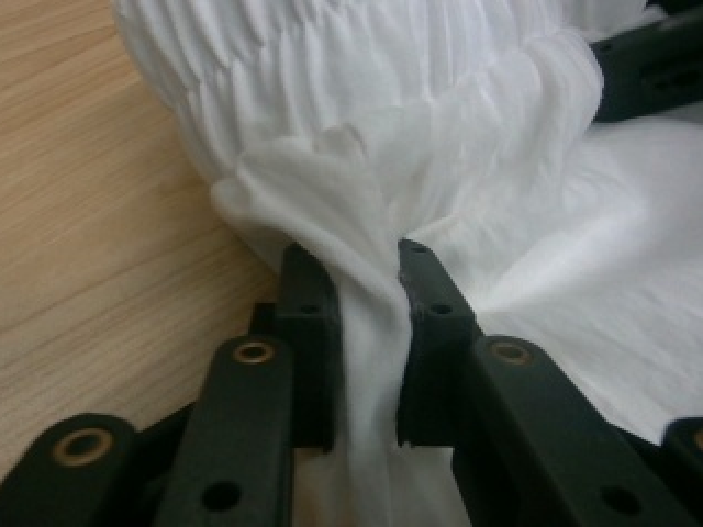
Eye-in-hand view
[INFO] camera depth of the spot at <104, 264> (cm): 10.7
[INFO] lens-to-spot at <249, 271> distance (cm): 10.2
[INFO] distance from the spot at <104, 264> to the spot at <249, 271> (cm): 3.6
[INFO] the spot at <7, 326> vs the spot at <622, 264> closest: spot at <7, 326>
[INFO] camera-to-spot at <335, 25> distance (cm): 9.6
